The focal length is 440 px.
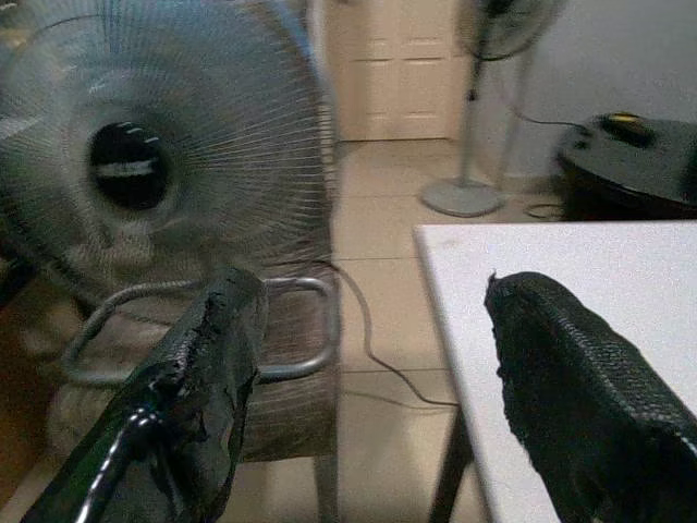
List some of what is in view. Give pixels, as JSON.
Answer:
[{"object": "door", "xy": [387, 64]}]

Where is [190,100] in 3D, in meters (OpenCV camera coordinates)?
(-0.172, -0.168, 0.473)

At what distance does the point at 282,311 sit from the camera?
70.6cm

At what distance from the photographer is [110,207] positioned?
49.1 centimetres

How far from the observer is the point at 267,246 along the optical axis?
62.4 cm

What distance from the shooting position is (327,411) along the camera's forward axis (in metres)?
0.594

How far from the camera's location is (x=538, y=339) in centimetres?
7.7

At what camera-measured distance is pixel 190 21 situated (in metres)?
0.455

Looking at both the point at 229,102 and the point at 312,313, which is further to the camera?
the point at 312,313

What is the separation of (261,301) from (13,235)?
601 millimetres

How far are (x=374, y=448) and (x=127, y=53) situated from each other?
0.799 metres

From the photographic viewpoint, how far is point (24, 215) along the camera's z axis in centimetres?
52.1

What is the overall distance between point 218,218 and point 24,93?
232 mm

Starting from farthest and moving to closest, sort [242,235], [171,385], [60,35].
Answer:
[242,235] > [60,35] > [171,385]

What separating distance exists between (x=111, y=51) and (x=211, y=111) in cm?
11.8

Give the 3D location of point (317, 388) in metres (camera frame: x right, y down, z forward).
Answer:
(-0.044, 0.174, 0.591)

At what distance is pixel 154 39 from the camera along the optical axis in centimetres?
46.1

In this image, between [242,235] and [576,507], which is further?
[242,235]
